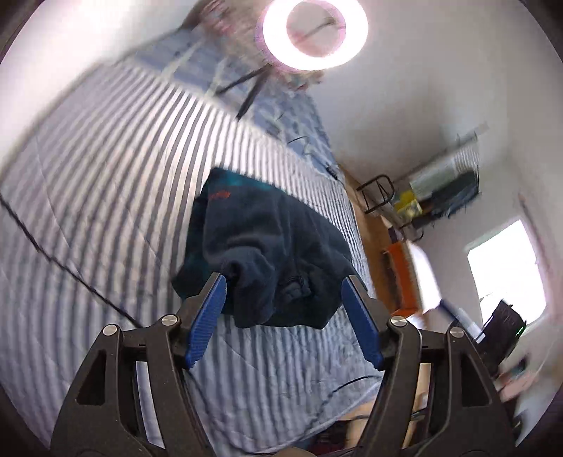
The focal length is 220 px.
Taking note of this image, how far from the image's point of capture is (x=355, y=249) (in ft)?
2.416

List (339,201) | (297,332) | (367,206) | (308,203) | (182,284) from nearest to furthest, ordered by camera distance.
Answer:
(182,284) < (297,332) < (308,203) < (339,201) < (367,206)

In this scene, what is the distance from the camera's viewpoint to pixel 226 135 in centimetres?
51.2

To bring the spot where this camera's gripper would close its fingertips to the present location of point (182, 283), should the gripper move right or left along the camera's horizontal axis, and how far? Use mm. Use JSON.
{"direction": "left", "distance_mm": 125}

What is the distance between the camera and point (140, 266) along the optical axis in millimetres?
244

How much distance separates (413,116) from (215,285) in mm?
2484

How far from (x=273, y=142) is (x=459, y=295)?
3941 mm

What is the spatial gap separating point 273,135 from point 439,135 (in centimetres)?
240.2

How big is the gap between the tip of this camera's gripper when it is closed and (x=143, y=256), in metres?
0.222

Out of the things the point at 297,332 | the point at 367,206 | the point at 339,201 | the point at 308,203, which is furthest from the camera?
the point at 367,206

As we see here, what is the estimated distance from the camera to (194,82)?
0.541m

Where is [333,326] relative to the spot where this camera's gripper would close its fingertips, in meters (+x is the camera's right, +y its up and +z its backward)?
(0.122, -0.205, -0.325)

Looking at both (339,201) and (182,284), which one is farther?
(339,201)

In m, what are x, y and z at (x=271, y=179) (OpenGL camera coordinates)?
(-0.022, 0.114, -0.566)

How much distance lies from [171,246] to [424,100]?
2.436 meters

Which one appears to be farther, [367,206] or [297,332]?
[367,206]

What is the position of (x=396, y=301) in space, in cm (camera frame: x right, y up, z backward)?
(114.8, -77.5, -184.0)

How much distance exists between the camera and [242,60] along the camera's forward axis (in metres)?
0.816

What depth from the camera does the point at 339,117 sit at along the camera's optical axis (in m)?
1.820

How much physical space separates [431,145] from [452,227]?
5.928 feet

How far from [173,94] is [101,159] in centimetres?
29.2

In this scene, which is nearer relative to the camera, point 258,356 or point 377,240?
point 258,356

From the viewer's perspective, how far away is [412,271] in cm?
180.9

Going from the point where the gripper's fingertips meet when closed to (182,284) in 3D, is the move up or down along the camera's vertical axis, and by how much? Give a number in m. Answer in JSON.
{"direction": "down", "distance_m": 0.045}

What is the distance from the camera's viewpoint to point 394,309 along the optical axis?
1828mm

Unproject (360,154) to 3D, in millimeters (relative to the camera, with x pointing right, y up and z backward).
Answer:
(880, 761, -2219)

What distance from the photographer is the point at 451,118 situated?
1.711m
